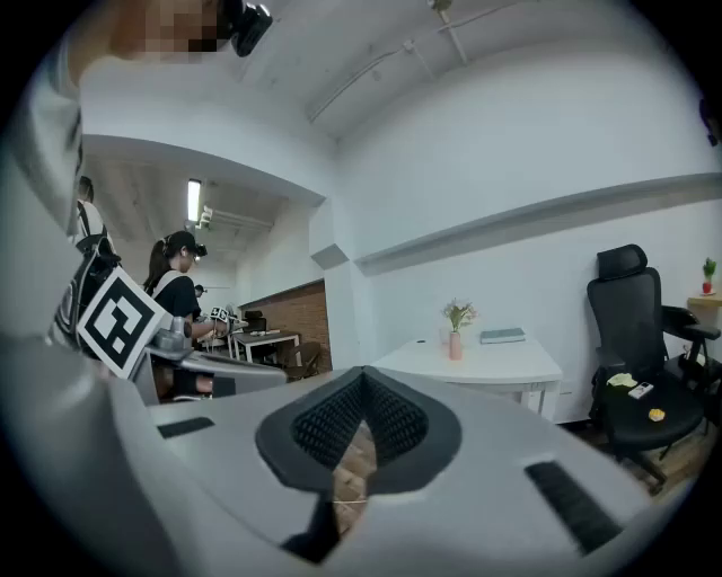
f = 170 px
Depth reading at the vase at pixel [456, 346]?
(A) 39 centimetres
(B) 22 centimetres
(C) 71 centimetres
C
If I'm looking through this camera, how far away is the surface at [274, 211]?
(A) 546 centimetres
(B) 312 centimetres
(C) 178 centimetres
B
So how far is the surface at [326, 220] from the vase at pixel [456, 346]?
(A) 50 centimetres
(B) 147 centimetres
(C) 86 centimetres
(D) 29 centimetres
B
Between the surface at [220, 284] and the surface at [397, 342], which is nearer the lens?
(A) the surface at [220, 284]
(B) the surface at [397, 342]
B
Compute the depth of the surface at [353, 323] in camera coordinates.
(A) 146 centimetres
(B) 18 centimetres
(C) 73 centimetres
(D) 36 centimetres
A
